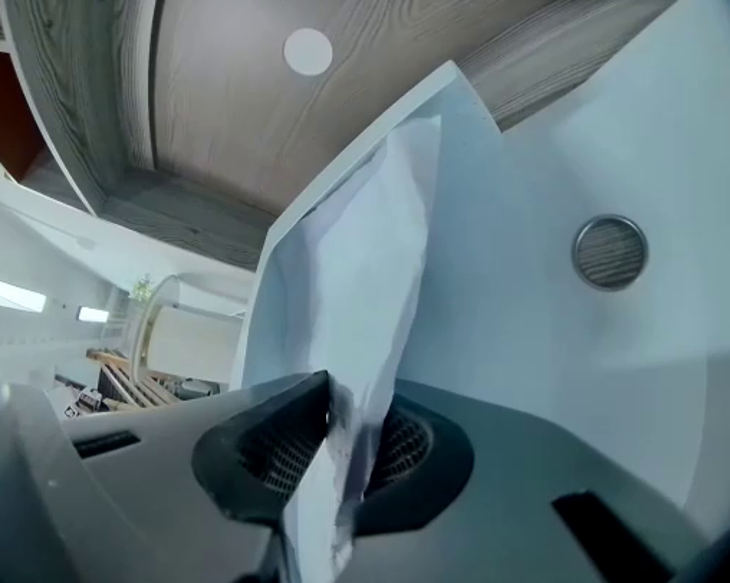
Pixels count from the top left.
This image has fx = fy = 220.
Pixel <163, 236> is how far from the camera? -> 26.6 cm
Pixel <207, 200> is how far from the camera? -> 31.9 cm
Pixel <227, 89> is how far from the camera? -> 15.9 cm
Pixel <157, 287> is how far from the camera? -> 68.6 cm
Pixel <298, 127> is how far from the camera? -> 22.1 cm
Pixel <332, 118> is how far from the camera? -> 21.0 cm
